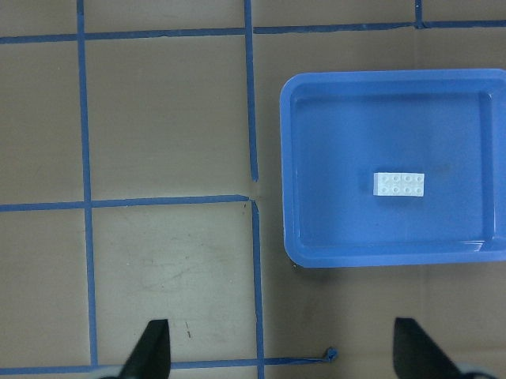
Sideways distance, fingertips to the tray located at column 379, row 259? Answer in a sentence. Measured sideways from the fingers, the position of the tray is 15.6 cm to the right.
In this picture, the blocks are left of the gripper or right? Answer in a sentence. To reach the blocks, the hand has to go right.
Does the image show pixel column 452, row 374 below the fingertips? Yes.
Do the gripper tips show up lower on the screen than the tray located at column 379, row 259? Yes.
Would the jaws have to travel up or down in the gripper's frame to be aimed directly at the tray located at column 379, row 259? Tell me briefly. Move down.
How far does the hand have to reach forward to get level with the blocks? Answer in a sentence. The remaining forward travel before the fingers are even with the blocks is 35.9 cm.
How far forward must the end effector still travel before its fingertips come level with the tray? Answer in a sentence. Depth-wise, along the approach, the tray lies in front of the fingers by 33.7 cm.
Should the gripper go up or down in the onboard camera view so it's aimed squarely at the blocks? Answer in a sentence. Seen from the hand camera, aiming at the blocks calls for a shift up.
